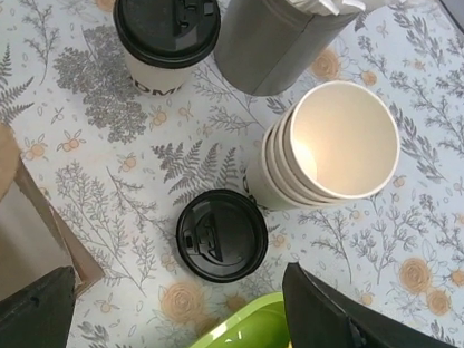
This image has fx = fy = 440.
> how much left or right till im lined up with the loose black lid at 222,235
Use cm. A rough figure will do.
right 4 centimetres
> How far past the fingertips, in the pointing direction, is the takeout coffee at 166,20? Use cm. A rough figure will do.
about 27 centimetres
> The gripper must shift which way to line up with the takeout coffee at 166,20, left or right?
left
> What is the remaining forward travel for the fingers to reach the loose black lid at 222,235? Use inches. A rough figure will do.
about 8 inches
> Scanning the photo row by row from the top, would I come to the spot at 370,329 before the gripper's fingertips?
no
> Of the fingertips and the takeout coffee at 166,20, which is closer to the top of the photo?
the takeout coffee at 166,20
